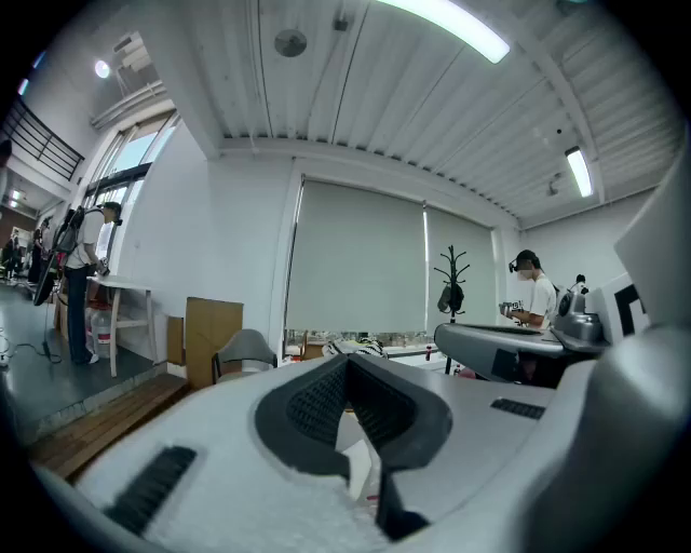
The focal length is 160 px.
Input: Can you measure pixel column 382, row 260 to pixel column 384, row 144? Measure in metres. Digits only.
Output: 1.44
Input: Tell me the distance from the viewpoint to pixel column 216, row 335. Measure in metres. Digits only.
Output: 1.27
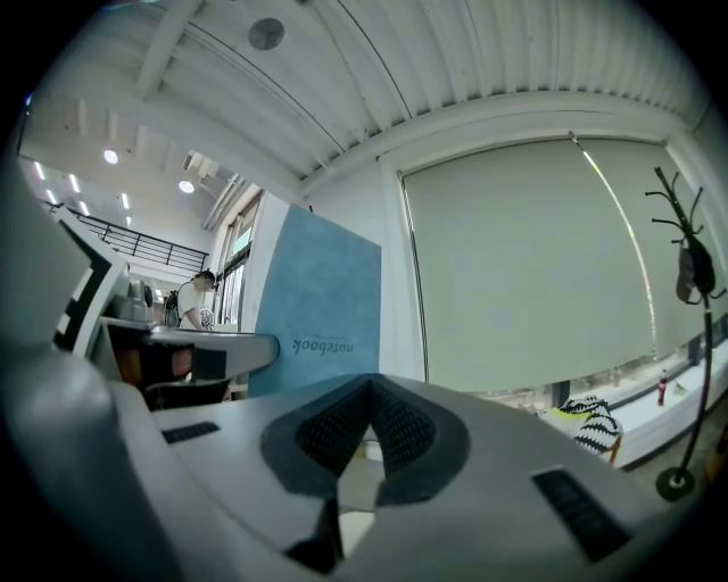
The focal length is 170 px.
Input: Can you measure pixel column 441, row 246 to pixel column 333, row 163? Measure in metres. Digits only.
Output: 1.39
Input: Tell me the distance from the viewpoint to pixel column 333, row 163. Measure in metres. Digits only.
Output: 1.51
